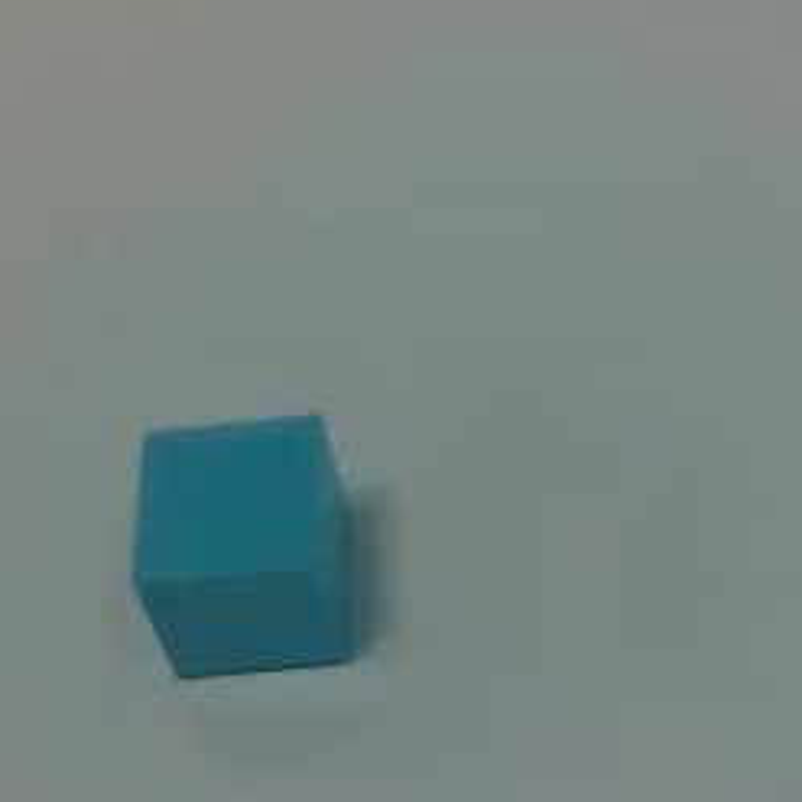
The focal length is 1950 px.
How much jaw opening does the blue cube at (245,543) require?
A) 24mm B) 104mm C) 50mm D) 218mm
C
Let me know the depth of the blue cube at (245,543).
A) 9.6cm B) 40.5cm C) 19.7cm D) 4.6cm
B
